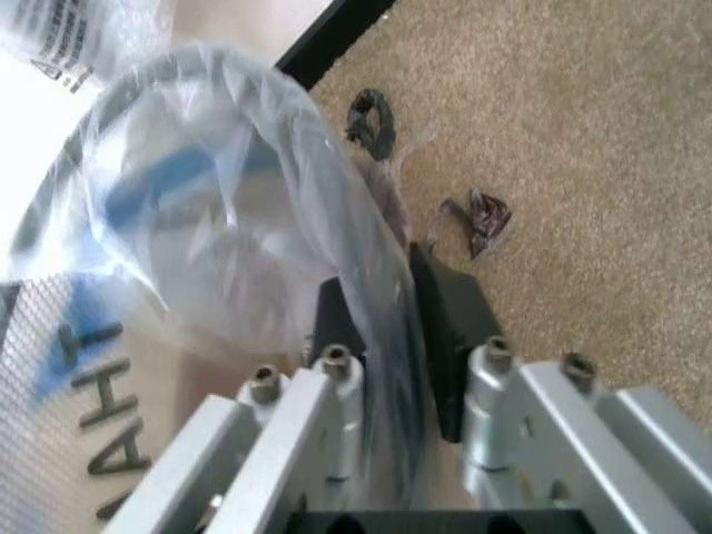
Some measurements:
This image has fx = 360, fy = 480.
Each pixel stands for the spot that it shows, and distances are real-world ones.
How far off is pixel 623,138 from pixel 418,149? about 7 inches
Judging from the image, how far is pixel 531,209 from pixel 654,193? about 3 inches
Which one is more distant from the lens: pixel 654,193 or pixel 418,149? pixel 418,149
Seen from the camera, which is farther off, pixel 623,138 or pixel 416,175? pixel 416,175
Report the depth value at pixel 531,209. about 12 inches
What's the straight distance from pixel 502,148 over to pixel 639,136? about 4 inches
Range to pixel 502,148? about 13 inches
